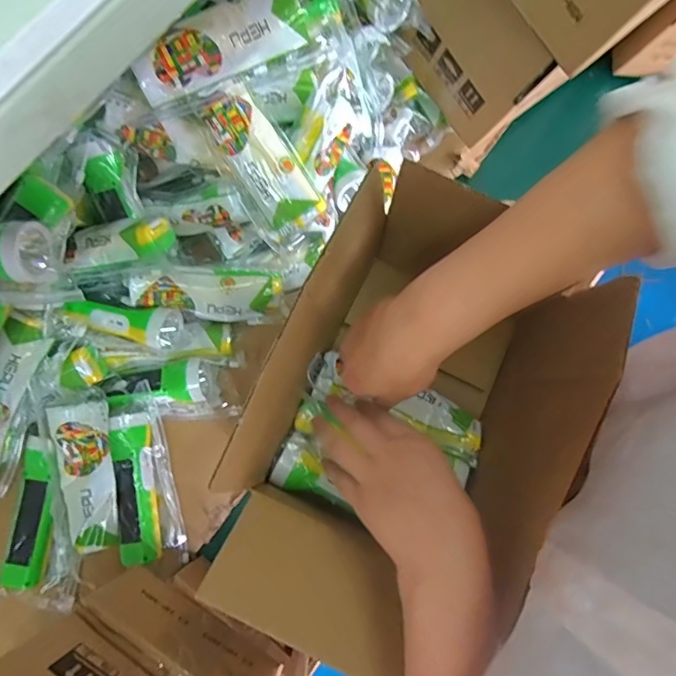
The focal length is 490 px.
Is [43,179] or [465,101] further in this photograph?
[465,101]

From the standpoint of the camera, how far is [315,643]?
0.33 m

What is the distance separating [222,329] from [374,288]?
0.659 ft

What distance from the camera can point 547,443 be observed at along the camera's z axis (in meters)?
0.36

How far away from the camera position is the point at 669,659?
0.17 m

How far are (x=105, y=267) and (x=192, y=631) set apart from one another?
1.236 feet

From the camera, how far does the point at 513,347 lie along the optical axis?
49.8 cm

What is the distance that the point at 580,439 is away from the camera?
32.8 cm

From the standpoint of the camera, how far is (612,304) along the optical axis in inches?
14.19

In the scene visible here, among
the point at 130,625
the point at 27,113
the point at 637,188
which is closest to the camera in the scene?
the point at 27,113

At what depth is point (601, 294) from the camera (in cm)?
38.1

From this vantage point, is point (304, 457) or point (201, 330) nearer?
point (304, 457)

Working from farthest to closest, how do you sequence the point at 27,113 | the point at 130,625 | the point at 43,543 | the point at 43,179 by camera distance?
the point at 43,543 > the point at 43,179 > the point at 130,625 > the point at 27,113

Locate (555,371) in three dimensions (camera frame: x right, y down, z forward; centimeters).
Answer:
(18.3, 2.8, 40.8)

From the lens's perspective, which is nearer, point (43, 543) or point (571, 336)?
point (571, 336)

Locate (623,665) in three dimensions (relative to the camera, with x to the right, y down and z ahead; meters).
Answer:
(0.106, 0.122, 0.180)

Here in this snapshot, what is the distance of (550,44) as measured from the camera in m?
0.45

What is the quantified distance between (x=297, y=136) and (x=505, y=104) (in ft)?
0.81

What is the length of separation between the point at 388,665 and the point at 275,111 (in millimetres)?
544

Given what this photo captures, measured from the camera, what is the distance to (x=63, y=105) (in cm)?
22.2

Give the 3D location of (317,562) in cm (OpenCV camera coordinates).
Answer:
(-1.5, 16.7, 36.1)

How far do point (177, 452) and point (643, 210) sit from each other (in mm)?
533

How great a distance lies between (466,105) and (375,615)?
570 millimetres
